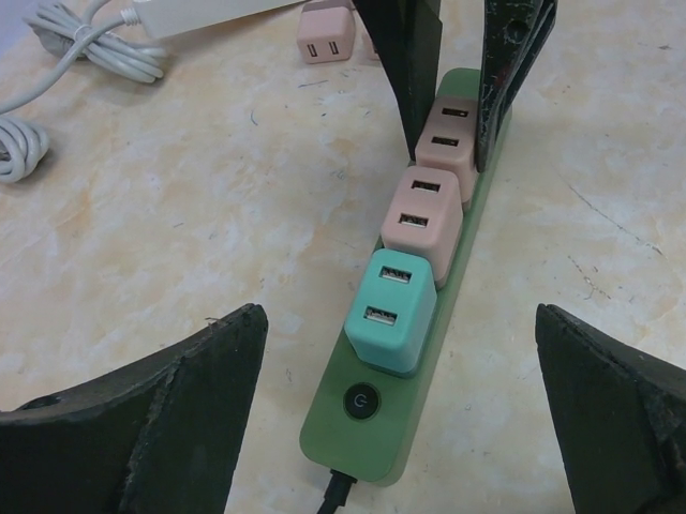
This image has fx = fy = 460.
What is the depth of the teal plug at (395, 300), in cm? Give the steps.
Real span ≈ 4.7 cm
Edge pixels: (373, 366), (411, 255)
Span in pixels = √((411 − 373)² + (366 − 255)²) = 117 px
Distance = focal length × real span / span in pixels = 460 × 4.7 / 117 = 18.5 cm
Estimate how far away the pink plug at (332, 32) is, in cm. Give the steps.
Real span ≈ 4.5 cm
Edge pixels: (298, 32), (355, 32)
Span in pixels = 355 − 298 = 57 px
Distance = focal length × real span / span in pixels = 460 × 4.5 / 57 = 36.3 cm
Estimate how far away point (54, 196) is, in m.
0.359
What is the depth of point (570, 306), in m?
0.246
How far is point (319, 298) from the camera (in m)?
0.275
